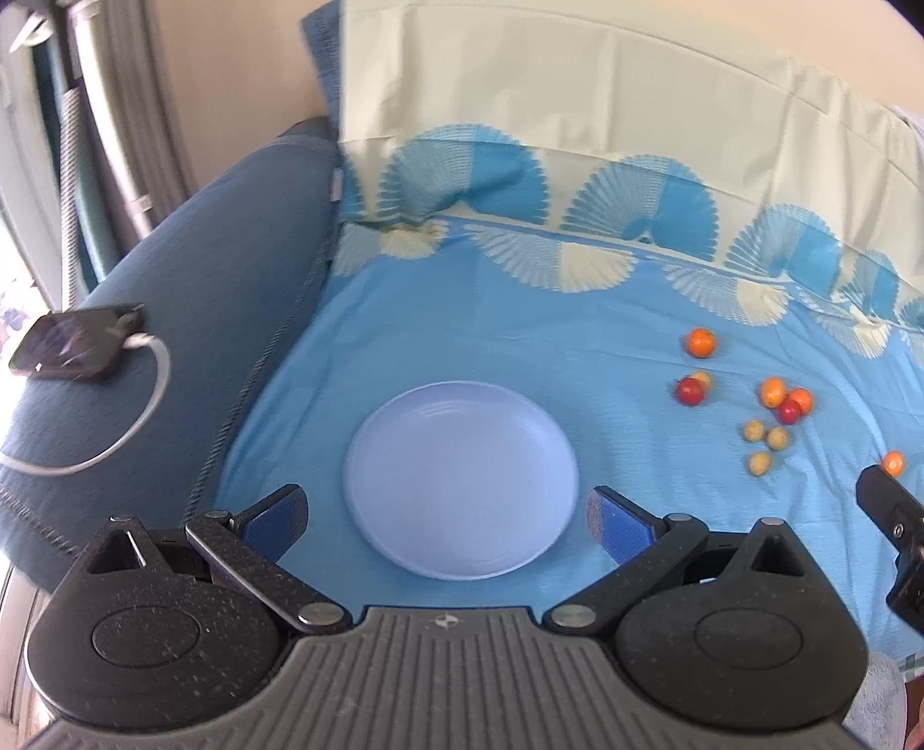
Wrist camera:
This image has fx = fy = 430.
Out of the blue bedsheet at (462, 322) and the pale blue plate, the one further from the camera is the blue bedsheet.
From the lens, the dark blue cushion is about 14.5 inches away.
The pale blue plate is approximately 7.7 inches in width.
